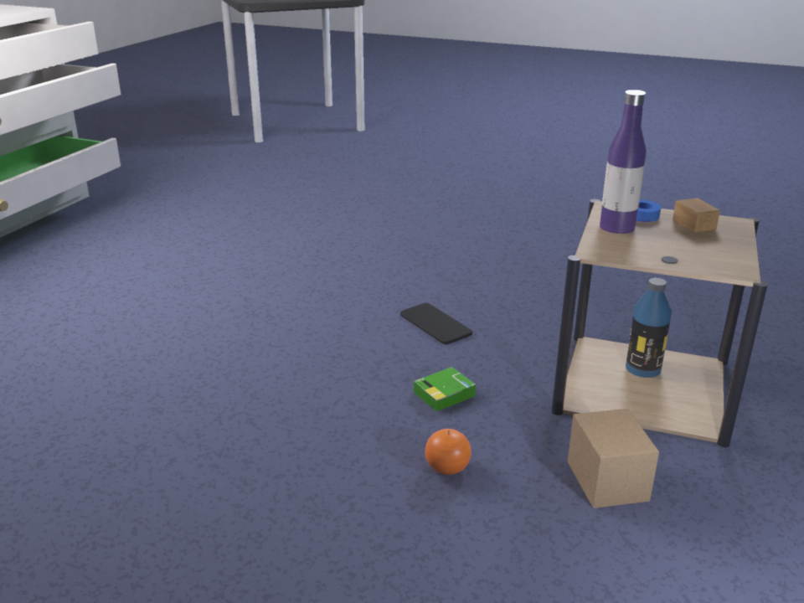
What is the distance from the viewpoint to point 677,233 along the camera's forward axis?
4.531 feet

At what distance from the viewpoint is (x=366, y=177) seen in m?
2.53

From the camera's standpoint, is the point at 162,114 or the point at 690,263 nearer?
the point at 690,263

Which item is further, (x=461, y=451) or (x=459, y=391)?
(x=459, y=391)

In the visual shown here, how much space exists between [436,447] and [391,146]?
1.73 meters

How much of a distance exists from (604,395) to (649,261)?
297mm

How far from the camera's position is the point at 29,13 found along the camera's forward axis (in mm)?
2061

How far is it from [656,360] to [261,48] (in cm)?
341.3

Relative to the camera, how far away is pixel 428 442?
4.174 feet

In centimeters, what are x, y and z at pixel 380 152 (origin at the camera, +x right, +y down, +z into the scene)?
(-7.2, -50.1, 274.5)

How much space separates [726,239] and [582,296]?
0.32 m

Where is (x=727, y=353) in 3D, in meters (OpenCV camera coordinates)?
(0.621, 0.098, 1.555)

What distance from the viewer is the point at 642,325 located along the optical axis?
1.47 meters

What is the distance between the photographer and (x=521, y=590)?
1.07 metres

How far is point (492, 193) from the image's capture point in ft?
7.87

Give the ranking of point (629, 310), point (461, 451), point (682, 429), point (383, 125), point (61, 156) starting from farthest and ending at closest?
point (383, 125), point (61, 156), point (629, 310), point (682, 429), point (461, 451)

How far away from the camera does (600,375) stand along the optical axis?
152.2cm
